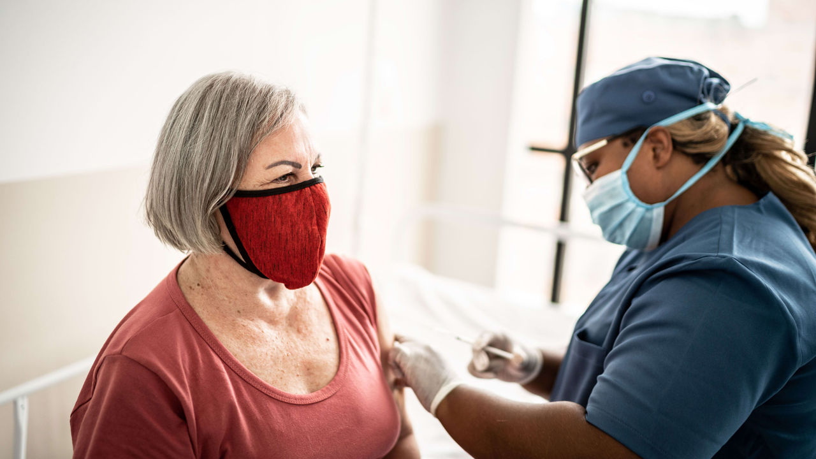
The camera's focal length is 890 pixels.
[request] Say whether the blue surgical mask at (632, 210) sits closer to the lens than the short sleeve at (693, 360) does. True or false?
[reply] false
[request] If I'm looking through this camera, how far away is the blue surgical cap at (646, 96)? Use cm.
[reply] around 115.6 centimetres
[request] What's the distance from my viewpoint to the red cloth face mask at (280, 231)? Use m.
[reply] around 1.054 metres
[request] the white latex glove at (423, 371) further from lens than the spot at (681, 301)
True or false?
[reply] true
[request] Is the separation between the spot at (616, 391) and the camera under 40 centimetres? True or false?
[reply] false
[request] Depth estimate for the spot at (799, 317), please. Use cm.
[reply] around 99.8 centimetres
